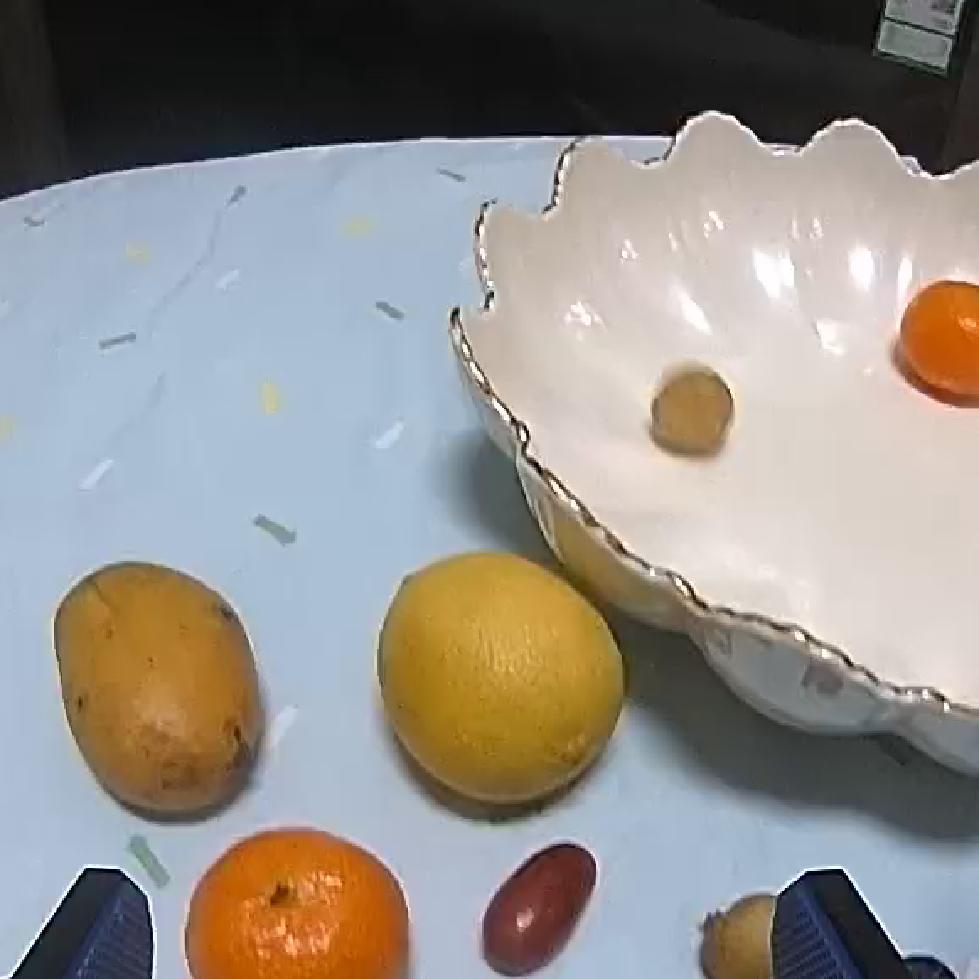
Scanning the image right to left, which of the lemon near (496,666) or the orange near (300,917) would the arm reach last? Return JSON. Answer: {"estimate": "the orange"}
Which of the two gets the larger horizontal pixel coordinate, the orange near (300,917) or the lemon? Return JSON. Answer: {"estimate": "the lemon"}
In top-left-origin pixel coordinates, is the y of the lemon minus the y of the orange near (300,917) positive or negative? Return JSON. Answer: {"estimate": "negative"}
